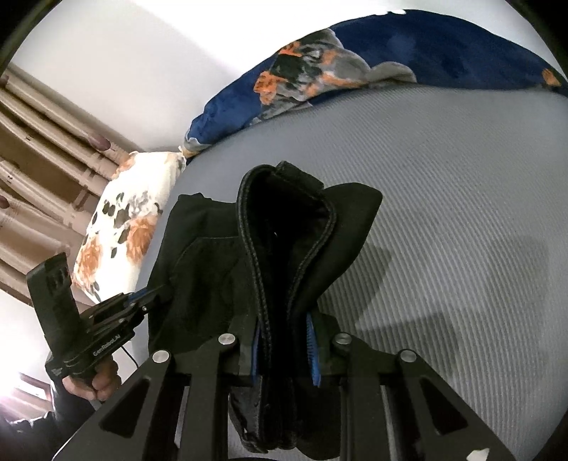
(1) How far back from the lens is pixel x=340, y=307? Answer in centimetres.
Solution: It's 19.1 cm away.
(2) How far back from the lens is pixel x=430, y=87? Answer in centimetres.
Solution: It's 21.0 cm away.
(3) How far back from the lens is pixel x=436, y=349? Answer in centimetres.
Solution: It's 12.4 cm away.
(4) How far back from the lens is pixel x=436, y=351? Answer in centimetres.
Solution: It's 12.3 cm away.
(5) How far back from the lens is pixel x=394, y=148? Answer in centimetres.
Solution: It's 21.9 cm away.
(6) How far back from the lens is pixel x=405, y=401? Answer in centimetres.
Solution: It's 4.6 cm away.
